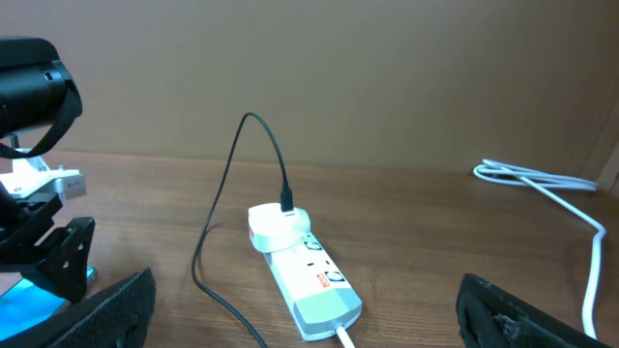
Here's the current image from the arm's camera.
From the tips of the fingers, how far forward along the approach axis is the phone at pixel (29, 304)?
5.6 inches
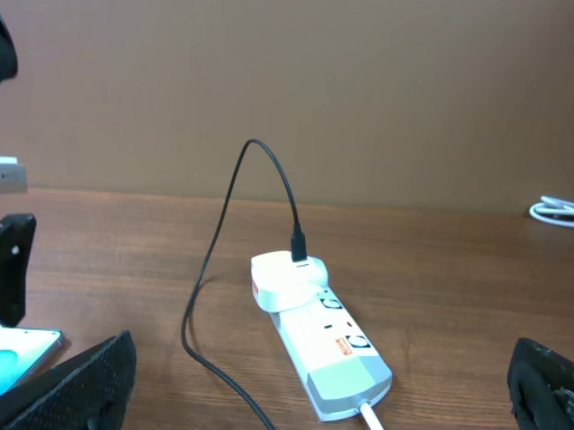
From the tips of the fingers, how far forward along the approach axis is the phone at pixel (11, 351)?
6.6 inches
